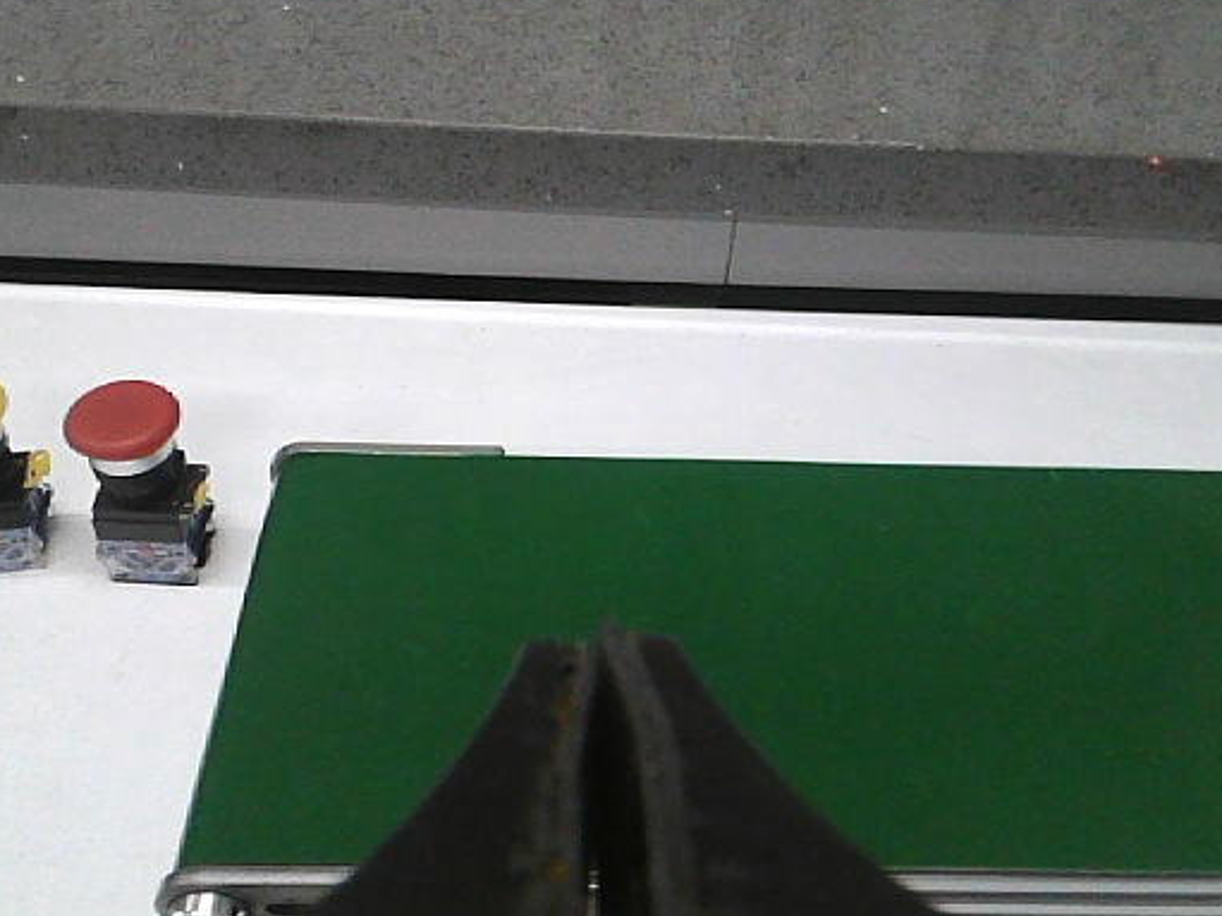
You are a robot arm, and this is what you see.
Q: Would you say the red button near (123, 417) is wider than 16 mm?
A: yes
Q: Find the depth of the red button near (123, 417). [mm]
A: It's about 406 mm away.
